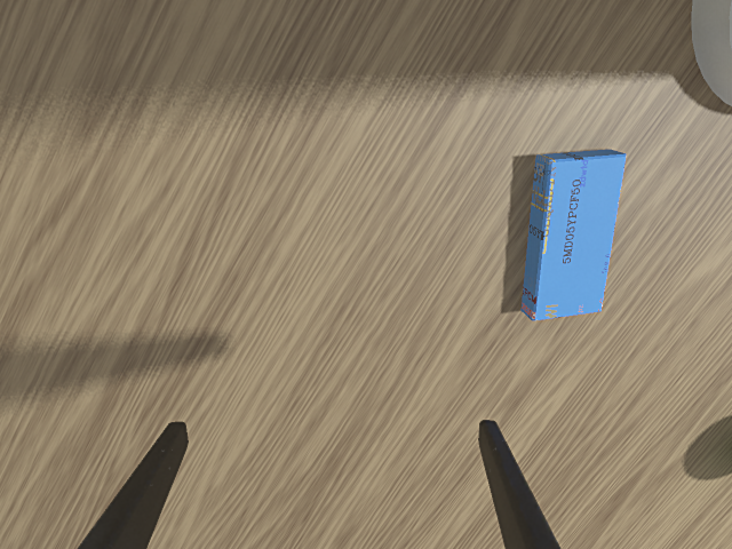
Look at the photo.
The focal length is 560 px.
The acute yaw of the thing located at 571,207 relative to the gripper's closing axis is 89 deg.
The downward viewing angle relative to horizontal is 64 deg.
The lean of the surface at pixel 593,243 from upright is 90 deg.
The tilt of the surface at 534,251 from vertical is 2 deg.
